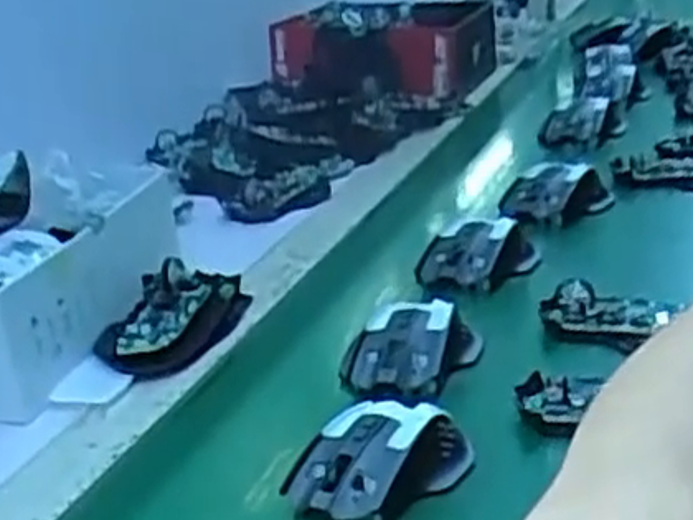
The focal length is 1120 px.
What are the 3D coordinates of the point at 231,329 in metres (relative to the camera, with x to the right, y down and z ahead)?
(-0.080, 0.049, 0.785)

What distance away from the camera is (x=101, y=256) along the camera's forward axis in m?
0.78

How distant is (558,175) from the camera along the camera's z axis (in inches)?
36.86

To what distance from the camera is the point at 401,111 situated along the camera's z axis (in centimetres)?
123.7

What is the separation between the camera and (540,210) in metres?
0.92

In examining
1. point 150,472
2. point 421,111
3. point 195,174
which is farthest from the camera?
point 421,111

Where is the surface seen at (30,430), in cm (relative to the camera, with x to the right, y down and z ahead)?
(-19.3, 10.4, 68.8)

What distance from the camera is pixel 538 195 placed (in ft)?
3.06

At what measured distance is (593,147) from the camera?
43.40 inches

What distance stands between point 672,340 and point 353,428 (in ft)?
0.81

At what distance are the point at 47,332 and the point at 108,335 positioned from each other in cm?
7.6

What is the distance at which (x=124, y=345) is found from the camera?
75.7cm

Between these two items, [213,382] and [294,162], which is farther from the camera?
[294,162]

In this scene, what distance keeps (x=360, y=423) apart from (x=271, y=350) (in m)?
0.21

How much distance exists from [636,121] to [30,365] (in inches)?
28.73

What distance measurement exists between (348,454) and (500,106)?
31.45 inches

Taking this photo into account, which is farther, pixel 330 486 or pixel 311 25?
pixel 311 25

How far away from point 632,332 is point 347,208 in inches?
14.56

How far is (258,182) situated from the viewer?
106.9 centimetres

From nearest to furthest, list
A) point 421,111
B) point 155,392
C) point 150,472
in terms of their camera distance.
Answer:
1. point 150,472
2. point 155,392
3. point 421,111

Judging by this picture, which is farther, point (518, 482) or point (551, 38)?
point (551, 38)

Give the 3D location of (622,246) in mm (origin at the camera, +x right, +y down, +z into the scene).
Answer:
(227, -11, 912)

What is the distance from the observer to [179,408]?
2.285ft
